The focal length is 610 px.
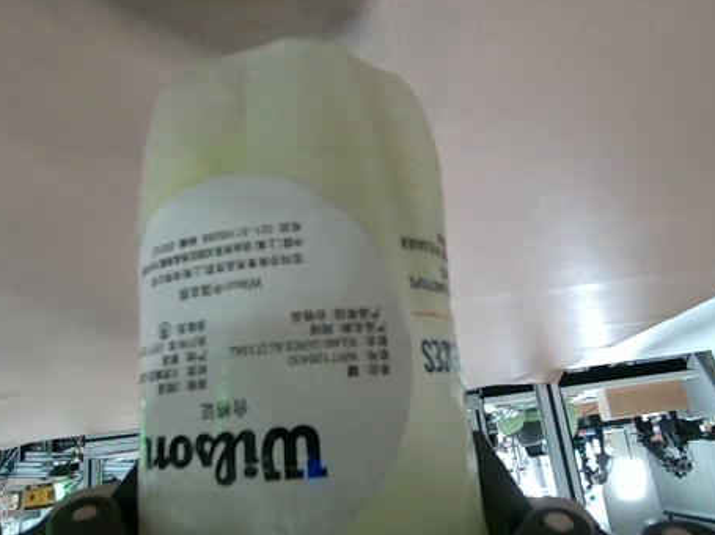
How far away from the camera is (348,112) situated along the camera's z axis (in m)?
0.122

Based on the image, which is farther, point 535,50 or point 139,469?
point 535,50

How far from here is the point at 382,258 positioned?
118 mm

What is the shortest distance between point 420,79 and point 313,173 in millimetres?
101

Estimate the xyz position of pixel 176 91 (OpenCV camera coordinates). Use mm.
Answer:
(-39, -38, 129)

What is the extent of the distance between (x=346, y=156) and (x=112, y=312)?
1.147ft

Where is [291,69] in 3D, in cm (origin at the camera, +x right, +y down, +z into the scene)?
(-1.3, -4.0, 12.2)

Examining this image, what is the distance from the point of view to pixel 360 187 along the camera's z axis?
11.9 centimetres

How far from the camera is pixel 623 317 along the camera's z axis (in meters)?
0.694

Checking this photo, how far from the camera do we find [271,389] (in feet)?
0.355

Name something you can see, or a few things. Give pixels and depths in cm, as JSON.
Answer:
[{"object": "can", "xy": [282, 389], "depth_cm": 10.8}]

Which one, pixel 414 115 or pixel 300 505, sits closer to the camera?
pixel 300 505

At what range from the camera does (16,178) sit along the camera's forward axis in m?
0.233

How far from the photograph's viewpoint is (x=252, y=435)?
0.351ft

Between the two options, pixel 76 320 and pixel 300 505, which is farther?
pixel 76 320

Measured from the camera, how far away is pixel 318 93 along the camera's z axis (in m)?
0.121

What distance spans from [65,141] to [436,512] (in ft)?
0.587

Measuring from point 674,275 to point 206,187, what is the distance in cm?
51.0
